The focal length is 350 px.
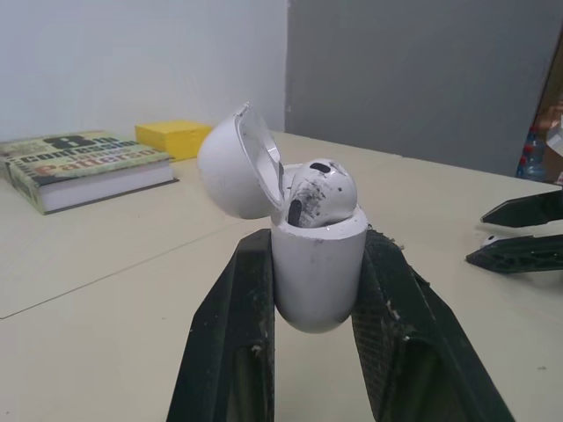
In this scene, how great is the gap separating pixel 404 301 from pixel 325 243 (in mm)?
18

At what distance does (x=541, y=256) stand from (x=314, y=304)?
27.0cm

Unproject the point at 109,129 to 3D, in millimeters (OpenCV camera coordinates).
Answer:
(-325, -156, 650)

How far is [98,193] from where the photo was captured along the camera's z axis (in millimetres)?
423

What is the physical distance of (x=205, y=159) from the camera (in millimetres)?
67

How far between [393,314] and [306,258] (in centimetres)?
1.9

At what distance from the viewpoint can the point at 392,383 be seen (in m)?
0.062

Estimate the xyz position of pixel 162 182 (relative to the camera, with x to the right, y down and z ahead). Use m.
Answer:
(-0.167, -0.042, 0.486)

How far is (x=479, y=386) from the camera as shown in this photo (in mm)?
55

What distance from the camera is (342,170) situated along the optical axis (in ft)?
0.232

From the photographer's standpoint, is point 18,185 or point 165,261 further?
point 18,185

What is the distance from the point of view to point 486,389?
55mm

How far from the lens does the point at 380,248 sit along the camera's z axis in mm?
76

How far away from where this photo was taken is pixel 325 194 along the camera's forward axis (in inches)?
2.63

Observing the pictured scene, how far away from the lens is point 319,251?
0.221 feet

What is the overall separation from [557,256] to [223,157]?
29.2 cm

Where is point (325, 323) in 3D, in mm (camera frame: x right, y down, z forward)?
(10, 24, 74)

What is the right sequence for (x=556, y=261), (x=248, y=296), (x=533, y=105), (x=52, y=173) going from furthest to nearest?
(x=533, y=105), (x=52, y=173), (x=556, y=261), (x=248, y=296)

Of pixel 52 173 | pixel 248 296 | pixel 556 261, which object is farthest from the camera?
pixel 52 173

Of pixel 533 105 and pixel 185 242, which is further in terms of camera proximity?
pixel 533 105

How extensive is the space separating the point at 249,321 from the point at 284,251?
0.053ft
